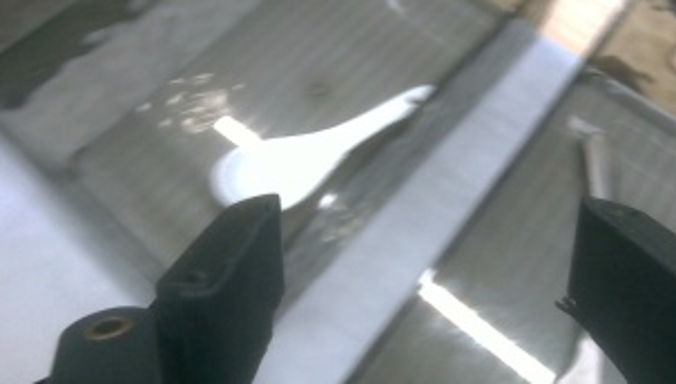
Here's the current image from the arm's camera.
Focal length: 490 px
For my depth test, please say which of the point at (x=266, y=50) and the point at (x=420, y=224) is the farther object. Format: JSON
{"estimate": "point at (x=266, y=50)"}
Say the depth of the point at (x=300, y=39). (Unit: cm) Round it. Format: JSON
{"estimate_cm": 31}
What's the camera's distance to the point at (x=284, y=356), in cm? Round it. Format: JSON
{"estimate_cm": 24}
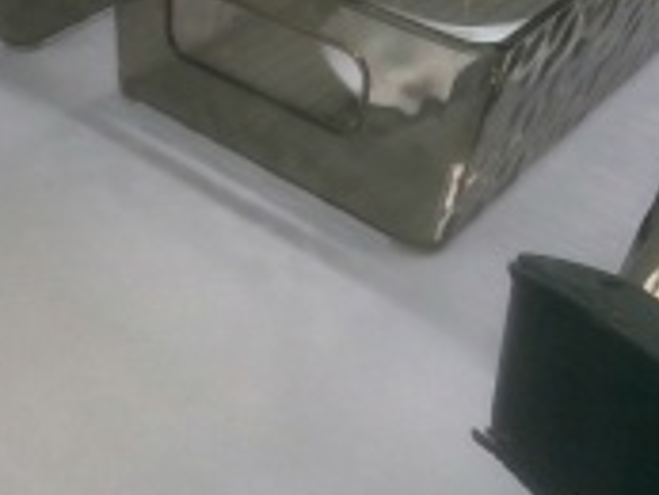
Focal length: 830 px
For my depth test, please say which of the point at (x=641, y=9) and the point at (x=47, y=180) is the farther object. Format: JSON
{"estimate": "point at (x=641, y=9)"}
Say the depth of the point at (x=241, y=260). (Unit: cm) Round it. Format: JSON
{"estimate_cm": 27}
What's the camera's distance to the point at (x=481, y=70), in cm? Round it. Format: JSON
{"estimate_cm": 24}
